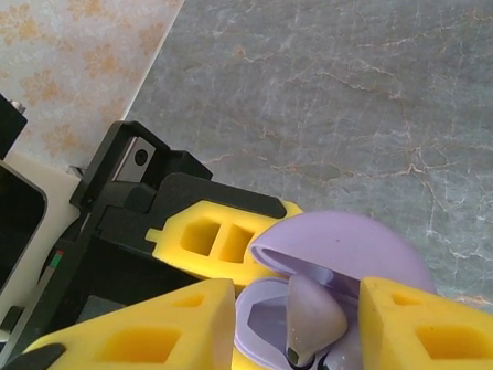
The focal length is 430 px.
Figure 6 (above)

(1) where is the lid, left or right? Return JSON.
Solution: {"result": "right"}
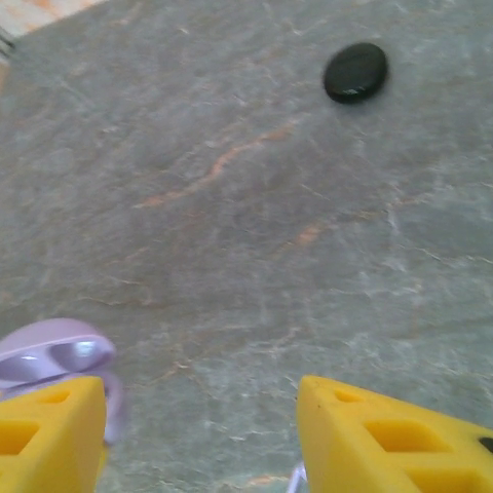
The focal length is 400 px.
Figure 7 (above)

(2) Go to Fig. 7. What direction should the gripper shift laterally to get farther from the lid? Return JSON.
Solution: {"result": "right"}
